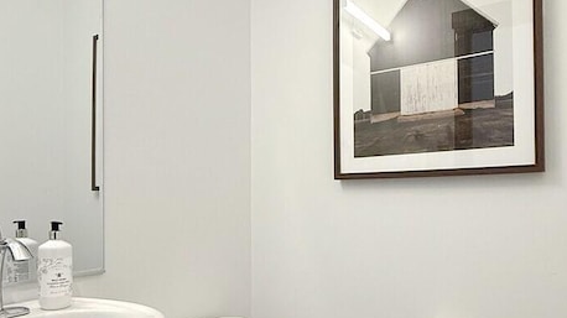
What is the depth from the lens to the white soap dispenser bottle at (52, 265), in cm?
114.3
